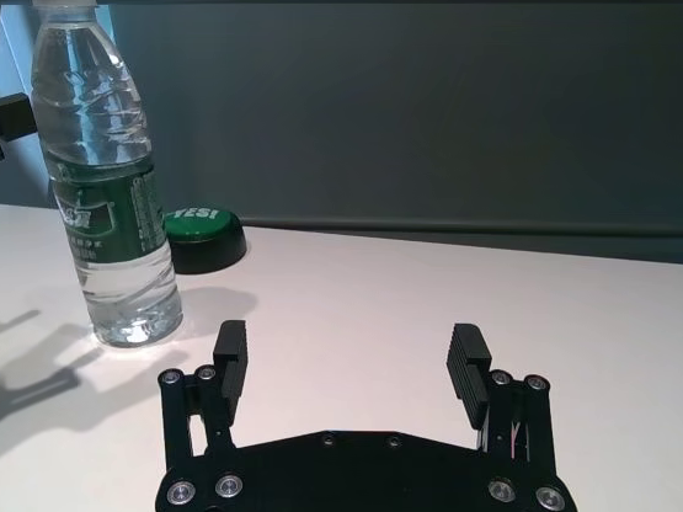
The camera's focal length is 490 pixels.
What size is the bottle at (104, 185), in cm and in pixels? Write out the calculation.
Actual size ≈ 20.3 cm
Edge pixels: (65, 6), (140, 344)
Size in pixels = √((140 - 65)² + (344 - 6)²) = 346 px
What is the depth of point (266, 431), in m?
0.269
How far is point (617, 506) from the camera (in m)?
0.229
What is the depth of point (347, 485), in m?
0.102
